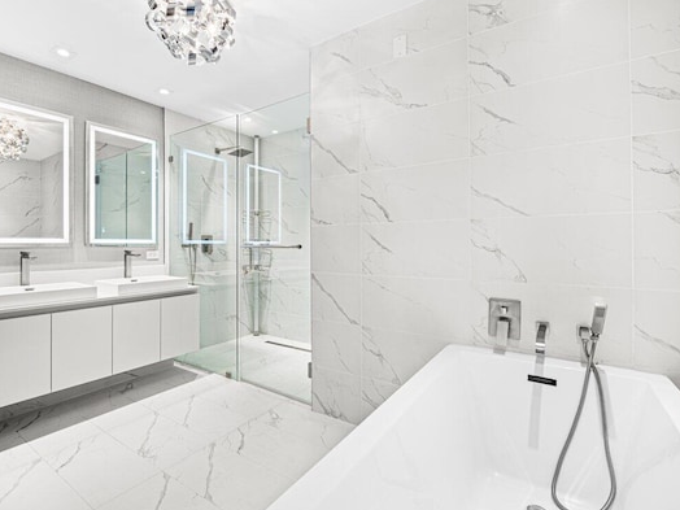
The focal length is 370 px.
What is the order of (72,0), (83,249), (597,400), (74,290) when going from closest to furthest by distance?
1. (597,400)
2. (72,0)
3. (74,290)
4. (83,249)

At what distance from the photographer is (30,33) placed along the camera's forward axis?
2173mm

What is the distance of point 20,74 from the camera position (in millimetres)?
2494

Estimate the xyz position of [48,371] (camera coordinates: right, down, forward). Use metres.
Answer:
(-1.82, 0.73, 2.19)

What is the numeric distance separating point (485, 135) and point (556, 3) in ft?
2.02

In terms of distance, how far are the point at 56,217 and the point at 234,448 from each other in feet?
7.14

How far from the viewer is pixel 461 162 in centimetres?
192

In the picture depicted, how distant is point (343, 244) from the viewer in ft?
7.58

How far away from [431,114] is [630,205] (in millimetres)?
983

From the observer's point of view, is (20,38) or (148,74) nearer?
(20,38)

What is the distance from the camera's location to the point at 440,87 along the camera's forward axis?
1.97 metres

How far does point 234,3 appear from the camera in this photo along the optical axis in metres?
2.00

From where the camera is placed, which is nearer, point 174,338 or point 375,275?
point 375,275

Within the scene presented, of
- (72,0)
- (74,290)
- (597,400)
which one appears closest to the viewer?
(597,400)

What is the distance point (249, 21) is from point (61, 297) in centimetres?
212

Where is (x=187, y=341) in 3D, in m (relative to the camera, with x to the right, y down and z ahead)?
(-1.32, 0.75, 3.09)

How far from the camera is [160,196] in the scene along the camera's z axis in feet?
11.1

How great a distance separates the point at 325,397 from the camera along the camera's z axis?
95.5 inches

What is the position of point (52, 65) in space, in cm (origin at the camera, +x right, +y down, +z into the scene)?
(-212, -139, 258)

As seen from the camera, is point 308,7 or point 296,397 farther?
point 296,397

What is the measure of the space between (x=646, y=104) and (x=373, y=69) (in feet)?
4.32

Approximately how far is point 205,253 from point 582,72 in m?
2.94

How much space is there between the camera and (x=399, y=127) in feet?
6.90
